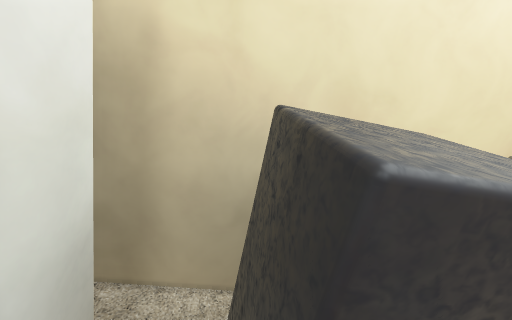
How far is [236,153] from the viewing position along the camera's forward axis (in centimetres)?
130.1

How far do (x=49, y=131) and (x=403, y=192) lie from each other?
0.672 metres

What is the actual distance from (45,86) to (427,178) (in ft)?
2.235

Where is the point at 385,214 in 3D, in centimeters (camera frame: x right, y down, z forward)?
(14.3, 6.0, 26.6)

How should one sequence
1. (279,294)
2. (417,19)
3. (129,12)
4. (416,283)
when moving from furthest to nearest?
1. (417,19)
2. (129,12)
3. (279,294)
4. (416,283)

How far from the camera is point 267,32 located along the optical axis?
3.692 ft

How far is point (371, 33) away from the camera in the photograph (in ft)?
3.856

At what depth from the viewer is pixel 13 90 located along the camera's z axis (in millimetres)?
420

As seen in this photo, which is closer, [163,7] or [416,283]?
[416,283]

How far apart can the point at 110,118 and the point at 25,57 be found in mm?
798

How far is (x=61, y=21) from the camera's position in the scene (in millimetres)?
508

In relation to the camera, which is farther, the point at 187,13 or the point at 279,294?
the point at 187,13

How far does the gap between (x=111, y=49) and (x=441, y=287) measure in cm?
134.9

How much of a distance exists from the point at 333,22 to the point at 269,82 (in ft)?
1.330

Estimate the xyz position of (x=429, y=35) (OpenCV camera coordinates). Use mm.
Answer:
(871, -625, 1208)

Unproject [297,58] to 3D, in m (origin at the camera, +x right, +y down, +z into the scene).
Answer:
(0.203, -0.496, 1.177)

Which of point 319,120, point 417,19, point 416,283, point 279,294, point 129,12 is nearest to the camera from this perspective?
point 416,283

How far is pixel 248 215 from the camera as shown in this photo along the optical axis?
56.49 inches

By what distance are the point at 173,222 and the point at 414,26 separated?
1.635 meters

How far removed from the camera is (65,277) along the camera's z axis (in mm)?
682

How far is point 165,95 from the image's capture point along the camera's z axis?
1.168 metres

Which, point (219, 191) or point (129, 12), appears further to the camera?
point (219, 191)

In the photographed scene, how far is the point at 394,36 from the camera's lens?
1.191m
